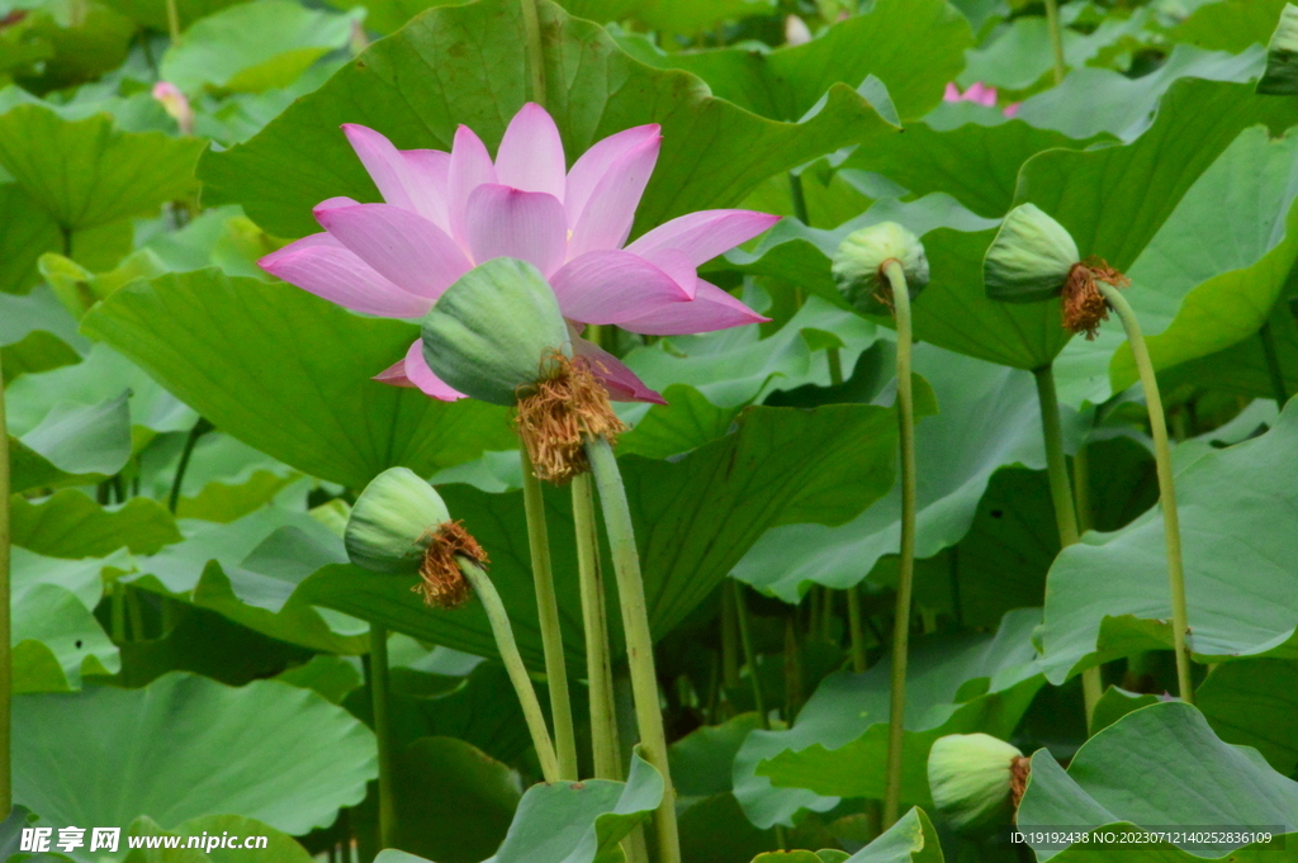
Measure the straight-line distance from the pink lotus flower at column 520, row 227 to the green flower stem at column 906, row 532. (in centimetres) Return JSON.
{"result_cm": 30.6}
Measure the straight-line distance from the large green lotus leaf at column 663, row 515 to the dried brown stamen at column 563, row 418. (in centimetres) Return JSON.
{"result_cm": 28.1}
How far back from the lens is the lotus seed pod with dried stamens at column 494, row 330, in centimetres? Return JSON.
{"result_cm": 77.2}
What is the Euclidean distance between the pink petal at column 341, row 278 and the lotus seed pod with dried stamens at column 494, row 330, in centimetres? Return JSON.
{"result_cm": 9.3}
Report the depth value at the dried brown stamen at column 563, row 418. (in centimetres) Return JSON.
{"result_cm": 76.8}
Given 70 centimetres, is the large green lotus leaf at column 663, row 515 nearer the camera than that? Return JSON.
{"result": false}
